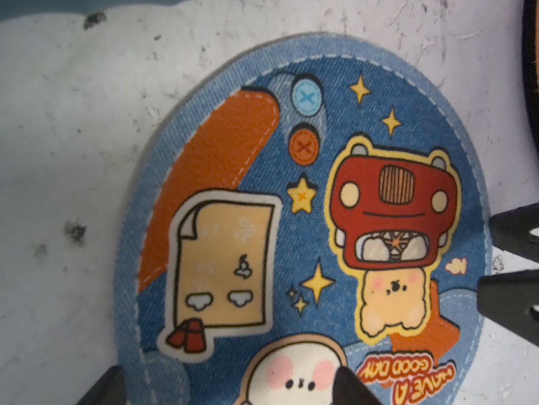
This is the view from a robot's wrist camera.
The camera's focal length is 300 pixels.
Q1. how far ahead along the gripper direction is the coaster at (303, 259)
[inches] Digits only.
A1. 1.3

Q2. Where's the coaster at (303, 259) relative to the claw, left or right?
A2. right

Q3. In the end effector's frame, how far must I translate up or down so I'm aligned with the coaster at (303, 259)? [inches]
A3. 0.9 up

